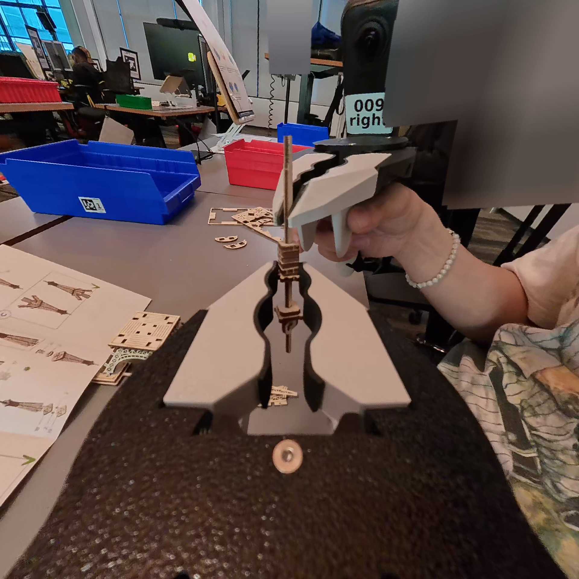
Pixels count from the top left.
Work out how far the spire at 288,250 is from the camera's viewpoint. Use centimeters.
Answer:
12.2cm or so.
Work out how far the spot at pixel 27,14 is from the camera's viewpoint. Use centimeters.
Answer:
472.4cm or so.
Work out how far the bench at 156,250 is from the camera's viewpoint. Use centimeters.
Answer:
42.2cm or so.
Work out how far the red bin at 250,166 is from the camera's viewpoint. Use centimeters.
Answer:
71.1cm or so.
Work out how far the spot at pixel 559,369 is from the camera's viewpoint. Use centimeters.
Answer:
20.5cm or so.
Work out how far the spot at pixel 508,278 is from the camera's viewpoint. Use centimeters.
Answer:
30.6cm or so.
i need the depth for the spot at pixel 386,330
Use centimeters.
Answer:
Depth: 8.7cm.
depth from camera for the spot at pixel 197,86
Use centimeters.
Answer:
Close to 414.1cm.
